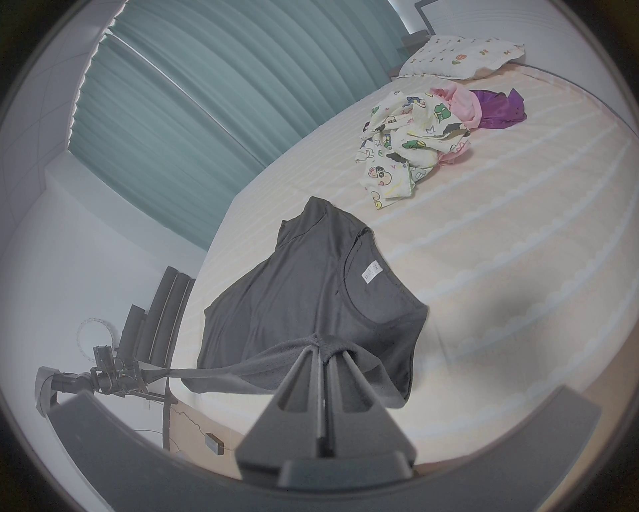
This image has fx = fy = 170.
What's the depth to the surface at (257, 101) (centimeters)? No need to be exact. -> It's about 107 centimeters away.
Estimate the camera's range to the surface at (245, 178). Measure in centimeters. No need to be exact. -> I'd say 164 centimeters.
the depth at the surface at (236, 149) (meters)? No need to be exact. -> About 1.39 meters.
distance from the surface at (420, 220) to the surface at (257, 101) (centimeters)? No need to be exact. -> They're about 159 centimeters apart.
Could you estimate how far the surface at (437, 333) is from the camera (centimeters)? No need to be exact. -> 16 centimeters.
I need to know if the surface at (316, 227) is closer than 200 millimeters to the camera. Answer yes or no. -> no
